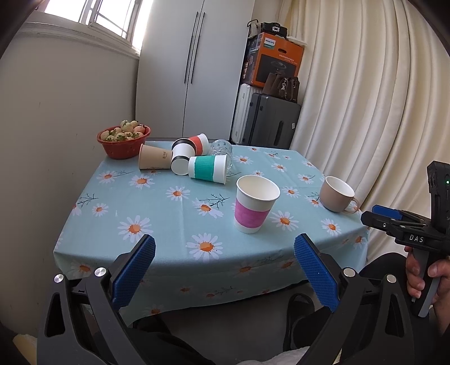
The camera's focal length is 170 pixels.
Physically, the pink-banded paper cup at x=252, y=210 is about 11 centimeters in length.
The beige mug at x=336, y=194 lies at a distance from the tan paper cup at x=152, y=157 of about 49 centimeters.
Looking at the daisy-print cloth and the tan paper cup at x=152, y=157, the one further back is the tan paper cup.
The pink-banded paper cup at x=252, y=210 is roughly 6 centimeters across.
